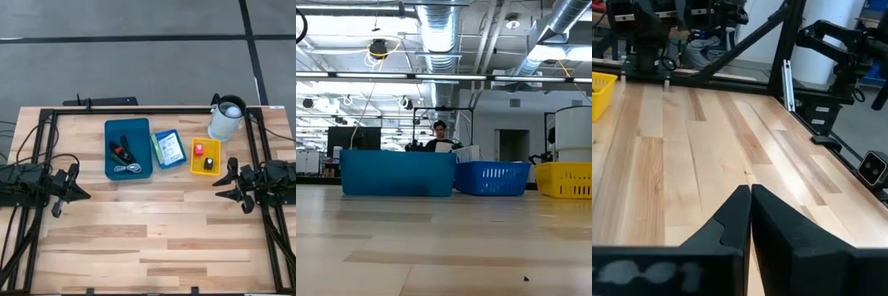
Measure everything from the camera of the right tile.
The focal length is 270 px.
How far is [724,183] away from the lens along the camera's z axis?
400 mm

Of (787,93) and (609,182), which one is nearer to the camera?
(609,182)

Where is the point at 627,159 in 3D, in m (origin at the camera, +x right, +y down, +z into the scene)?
(-0.171, 0.017, 0.398)

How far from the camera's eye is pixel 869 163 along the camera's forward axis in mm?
481

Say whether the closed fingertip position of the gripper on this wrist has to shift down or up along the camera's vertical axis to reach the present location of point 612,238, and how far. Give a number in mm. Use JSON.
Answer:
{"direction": "down", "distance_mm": 74}

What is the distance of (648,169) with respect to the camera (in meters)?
0.385

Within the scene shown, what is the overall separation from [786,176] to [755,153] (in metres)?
0.081

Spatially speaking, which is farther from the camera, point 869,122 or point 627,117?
point 869,122

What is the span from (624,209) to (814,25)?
1.018 metres

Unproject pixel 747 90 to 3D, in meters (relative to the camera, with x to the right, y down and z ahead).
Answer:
(0.021, -0.183, 0.846)

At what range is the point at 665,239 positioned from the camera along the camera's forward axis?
28.5 cm

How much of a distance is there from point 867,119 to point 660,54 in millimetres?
3626

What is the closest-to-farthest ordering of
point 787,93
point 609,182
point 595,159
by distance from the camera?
1. point 609,182
2. point 595,159
3. point 787,93

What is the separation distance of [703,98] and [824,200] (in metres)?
0.430

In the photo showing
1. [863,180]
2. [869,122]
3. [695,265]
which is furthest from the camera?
[869,122]

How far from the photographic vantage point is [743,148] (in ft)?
1.682

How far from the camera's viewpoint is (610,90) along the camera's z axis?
521mm

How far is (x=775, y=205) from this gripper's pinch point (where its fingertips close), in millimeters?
26

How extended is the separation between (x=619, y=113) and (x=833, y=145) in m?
0.461

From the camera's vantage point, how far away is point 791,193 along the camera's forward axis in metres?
0.414

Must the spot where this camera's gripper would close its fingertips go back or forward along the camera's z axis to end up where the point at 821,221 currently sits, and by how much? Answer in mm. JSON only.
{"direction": "forward", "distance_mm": 263}

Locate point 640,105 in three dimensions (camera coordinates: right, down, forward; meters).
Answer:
(-0.222, -0.095, 0.587)

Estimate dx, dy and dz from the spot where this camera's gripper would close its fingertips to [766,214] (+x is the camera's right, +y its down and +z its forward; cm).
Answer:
(0.2, 0.0, -3.0)

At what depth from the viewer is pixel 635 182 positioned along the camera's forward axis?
1.162 feet

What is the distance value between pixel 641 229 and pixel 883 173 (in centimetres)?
39.0

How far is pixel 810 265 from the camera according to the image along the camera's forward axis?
0.050m

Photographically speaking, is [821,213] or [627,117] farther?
[627,117]
